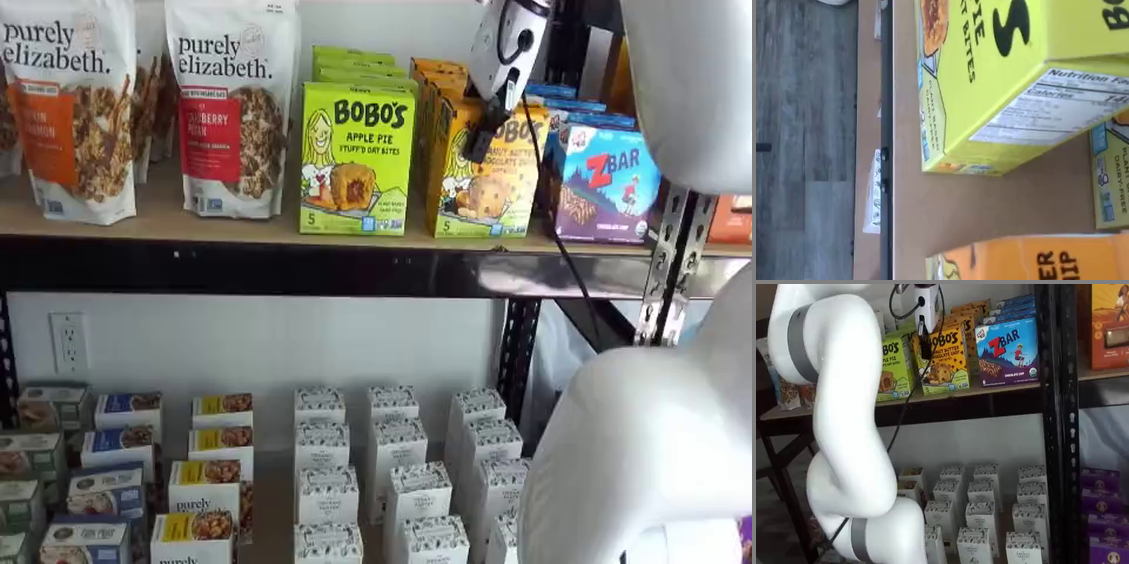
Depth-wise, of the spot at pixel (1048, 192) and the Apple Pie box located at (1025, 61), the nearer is the Apple Pie box located at (1025, 61).
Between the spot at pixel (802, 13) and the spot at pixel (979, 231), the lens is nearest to the spot at pixel (979, 231).
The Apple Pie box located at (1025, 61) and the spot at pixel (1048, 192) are 155 mm apart.
